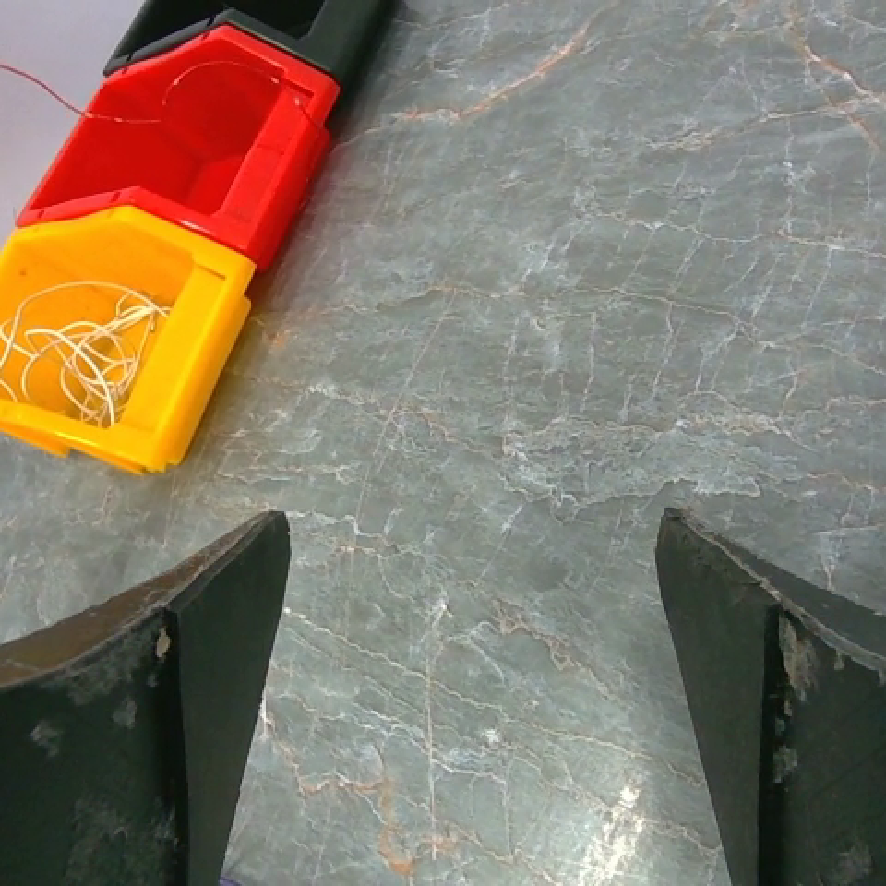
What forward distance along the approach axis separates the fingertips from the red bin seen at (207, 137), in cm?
About 38.7 cm.
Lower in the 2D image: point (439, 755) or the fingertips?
Point (439, 755).
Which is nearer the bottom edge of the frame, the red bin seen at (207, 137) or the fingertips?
The fingertips.
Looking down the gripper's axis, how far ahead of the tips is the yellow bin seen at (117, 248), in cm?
About 25.1 cm.
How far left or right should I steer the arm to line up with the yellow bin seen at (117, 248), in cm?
Left: 19.2 cm.
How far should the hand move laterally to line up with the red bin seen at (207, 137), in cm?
Left: 17.6 cm.
